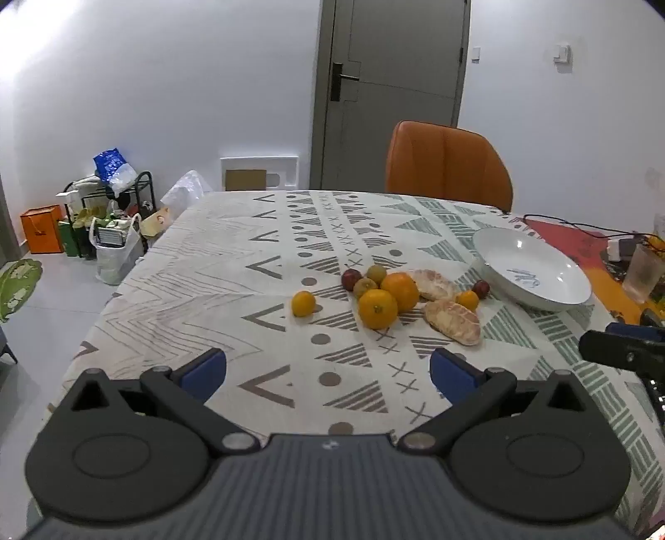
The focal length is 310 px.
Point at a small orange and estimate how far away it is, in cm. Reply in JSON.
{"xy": [398, 283], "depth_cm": 31.7}
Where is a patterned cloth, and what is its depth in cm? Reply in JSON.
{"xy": [220, 280], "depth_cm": 34.7}
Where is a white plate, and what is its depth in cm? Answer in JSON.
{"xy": [523, 265], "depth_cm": 43.5}
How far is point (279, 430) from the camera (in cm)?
20.4
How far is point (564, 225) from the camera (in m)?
0.69
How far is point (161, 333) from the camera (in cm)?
27.0
